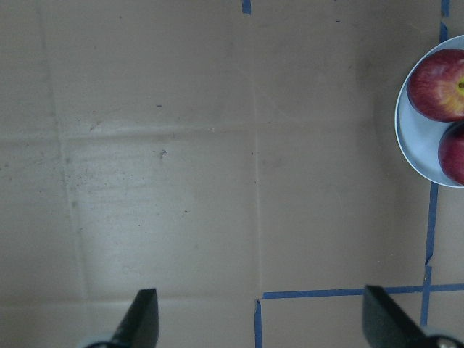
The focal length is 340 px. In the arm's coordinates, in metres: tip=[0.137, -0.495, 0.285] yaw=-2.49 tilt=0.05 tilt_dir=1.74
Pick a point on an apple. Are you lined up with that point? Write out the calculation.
Apple: pixel (436, 85)
Where the gripper would land: (248, 188)
Error right in the image ≈ 0.194 m
Error up in the image ≈ 0.120 m
Image right, in the arm's axes = (cos(yaw), sin(yaw)) = (cos(-2.49), sin(-2.49)) = (-0.795, -0.606)
Image up, in the arm's axes = (-sin(yaw), cos(yaw)) = (0.606, -0.795)
Move = error right × image right + error up × image up = 0.194 × (-0.795, -0.606) + 0.120 × (0.606, -0.795) = (-0.082, -0.213) m
Target = tip + move = (0.137, -0.495) + (-0.082, -0.213) = (0.055, -0.708) m
Length of the move = √((-0.082)² + (-0.213)²) = 0.228 m
Lined up (within 0.02 m)? 0.228 ≥ 0.02, so no
